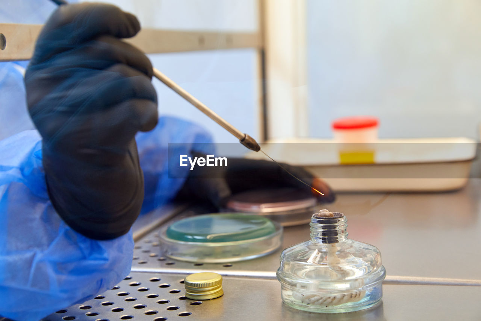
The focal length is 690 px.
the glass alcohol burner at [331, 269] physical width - 7.0cm
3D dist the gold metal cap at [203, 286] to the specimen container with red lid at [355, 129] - 34.6cm
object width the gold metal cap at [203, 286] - 2.6cm
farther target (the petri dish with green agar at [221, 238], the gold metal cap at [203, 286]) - The petri dish with green agar
